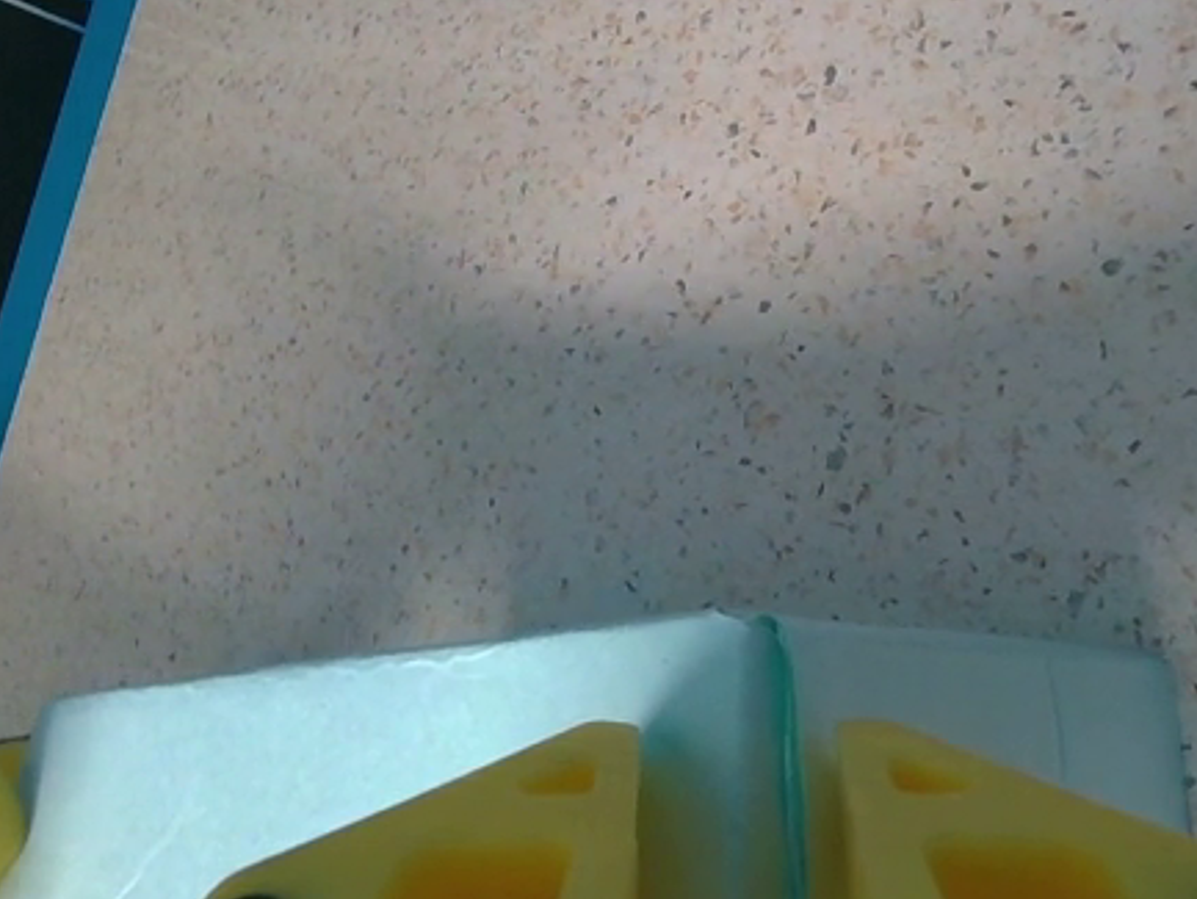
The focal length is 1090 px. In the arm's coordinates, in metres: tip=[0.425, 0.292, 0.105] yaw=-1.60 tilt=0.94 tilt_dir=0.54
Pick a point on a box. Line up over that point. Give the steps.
Box: at (261, 767)
Spot straight below the gripper: (747, 781)
Error right in the picture ~ -0.072 m
Error up in the picture ~ -0.001 m
Picture right, in the arm's axes = (cos(yaw), sin(yaw)) = (cos(-1.60), sin(-1.60)) = (-0.029, -1.000)
Picture up, in the arm's axes = (-sin(yaw), cos(yaw)) = (1.000, -0.029)
Move = error right * picture right + error up * picture up = -0.072 * (-0.029, -1.000) + (-0.001) * (1.000, -0.029) = (0.001, 0.072) m
New position = tip + move = (0.425, 0.292) + (0.001, 0.072) = (0.426, 0.364) m
Distance to move = sqrt(0.001**2 + 0.072**2) = 0.072 m
Lined up already (within 0.02 m)? 0.072 >= 0.02, so no
